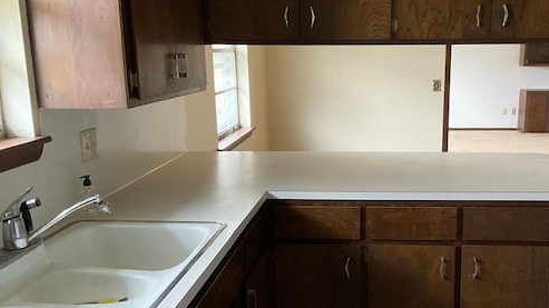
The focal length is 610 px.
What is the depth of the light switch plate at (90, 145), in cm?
209.8
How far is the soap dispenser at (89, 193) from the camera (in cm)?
204.7
